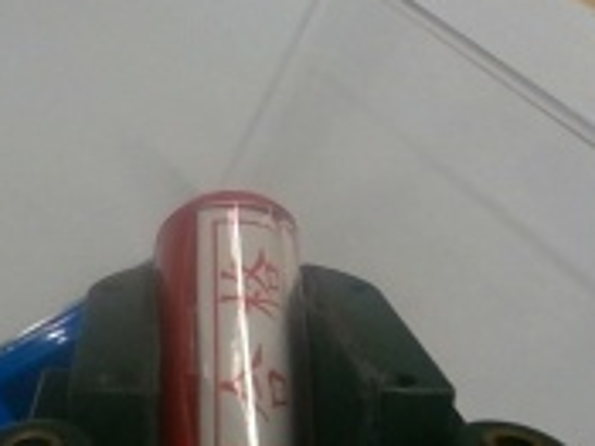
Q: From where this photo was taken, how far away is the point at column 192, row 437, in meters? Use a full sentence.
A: The point at column 192, row 437 has a depth from the camera of 0.083 meters.
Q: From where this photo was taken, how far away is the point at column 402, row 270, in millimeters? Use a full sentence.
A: From where the picture was taken, the point at column 402, row 270 is about 237 millimeters away.
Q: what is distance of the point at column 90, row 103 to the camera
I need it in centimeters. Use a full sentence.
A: From the viewpoint of this photo, the point at column 90, row 103 is 26.1 centimeters away.
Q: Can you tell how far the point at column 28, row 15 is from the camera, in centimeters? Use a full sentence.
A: From the lens, the point at column 28, row 15 is about 28.7 centimeters away.
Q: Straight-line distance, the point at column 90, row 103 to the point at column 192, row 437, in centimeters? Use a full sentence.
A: distance from the point at column 90, row 103 to the point at column 192, row 437 is roughly 20.1 centimeters
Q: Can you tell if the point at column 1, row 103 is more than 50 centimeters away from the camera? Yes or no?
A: No
